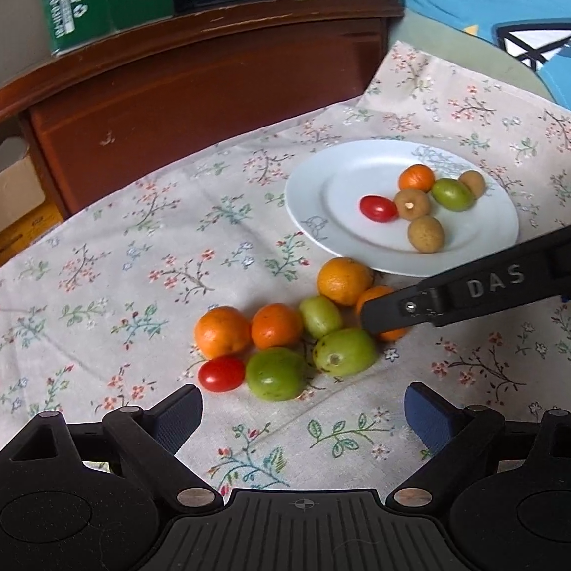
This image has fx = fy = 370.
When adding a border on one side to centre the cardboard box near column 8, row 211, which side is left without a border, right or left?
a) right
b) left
a
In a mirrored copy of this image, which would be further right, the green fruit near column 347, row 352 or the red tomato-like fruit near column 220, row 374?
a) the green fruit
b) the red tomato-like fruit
b
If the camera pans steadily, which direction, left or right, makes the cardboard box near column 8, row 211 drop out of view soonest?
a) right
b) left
a
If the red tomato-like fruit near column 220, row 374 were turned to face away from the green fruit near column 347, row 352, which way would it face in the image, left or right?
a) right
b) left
b
